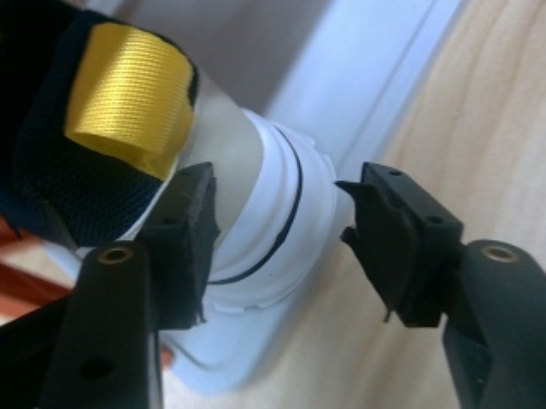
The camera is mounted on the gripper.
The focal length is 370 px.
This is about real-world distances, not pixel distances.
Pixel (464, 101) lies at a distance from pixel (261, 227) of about 101mm.
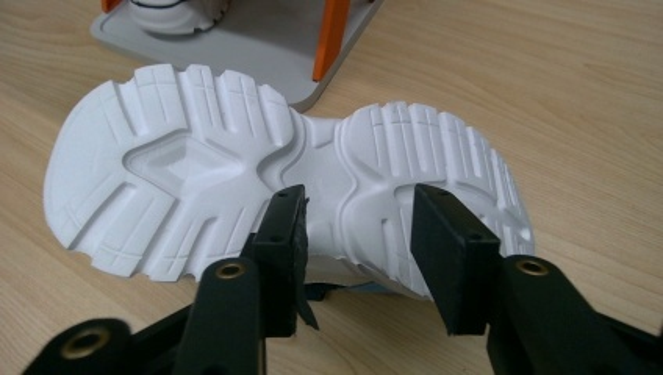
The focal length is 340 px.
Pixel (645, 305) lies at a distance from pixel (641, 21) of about 250mm.
